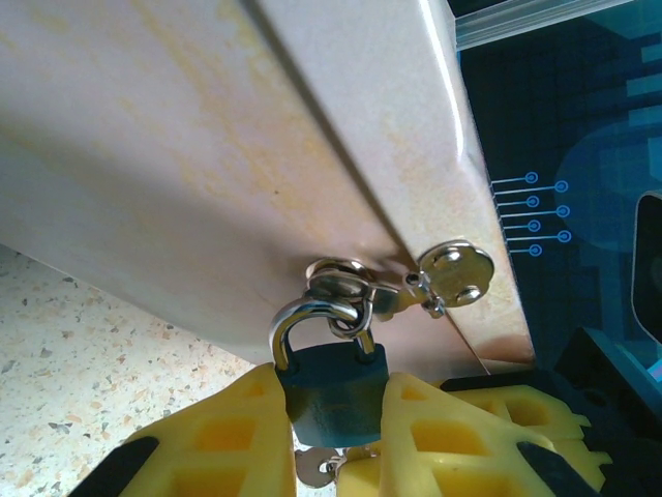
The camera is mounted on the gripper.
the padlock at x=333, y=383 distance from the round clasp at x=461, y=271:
3.4 cm
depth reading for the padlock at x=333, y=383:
8.1 cm
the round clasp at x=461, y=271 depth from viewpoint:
6.9 cm
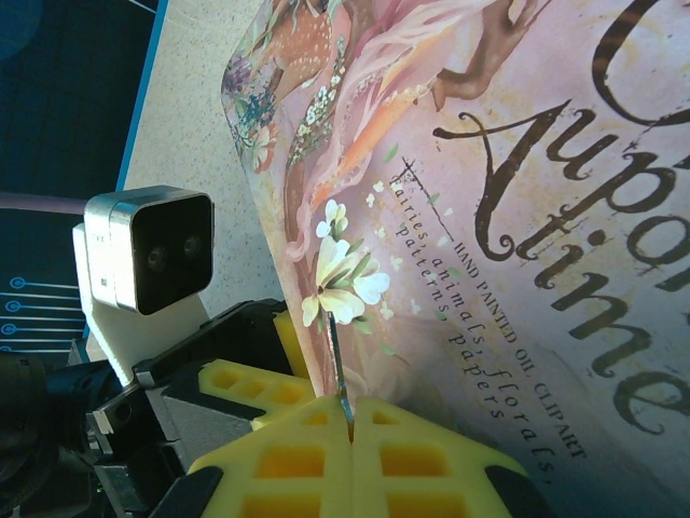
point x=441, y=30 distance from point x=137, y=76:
65.3 cm
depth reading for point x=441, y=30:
10.2 cm
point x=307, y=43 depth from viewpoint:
14.2 cm
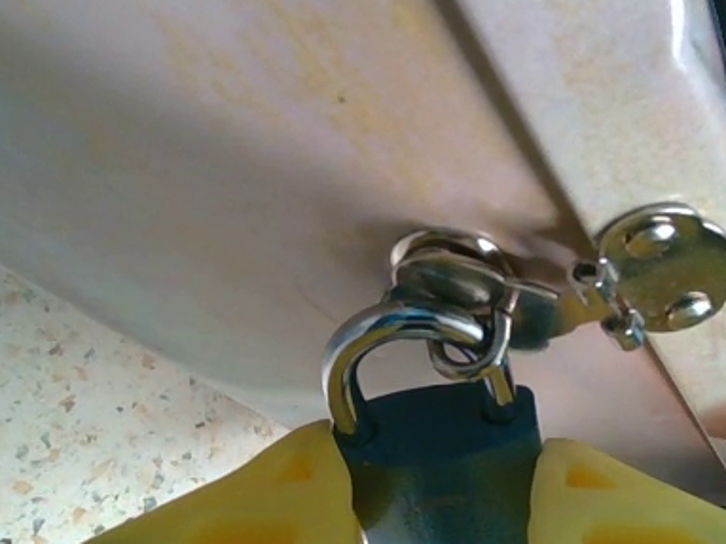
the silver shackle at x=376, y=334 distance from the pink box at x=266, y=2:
3.8 cm
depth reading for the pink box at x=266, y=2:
4.9 cm
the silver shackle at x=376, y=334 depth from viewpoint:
7.7 cm
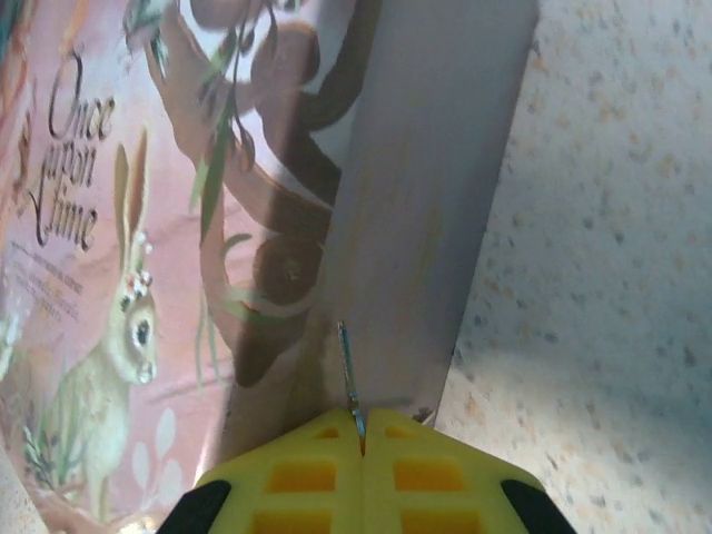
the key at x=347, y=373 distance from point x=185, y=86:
6.4 cm
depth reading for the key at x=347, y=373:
8.5 cm
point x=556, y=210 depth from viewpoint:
12.1 cm
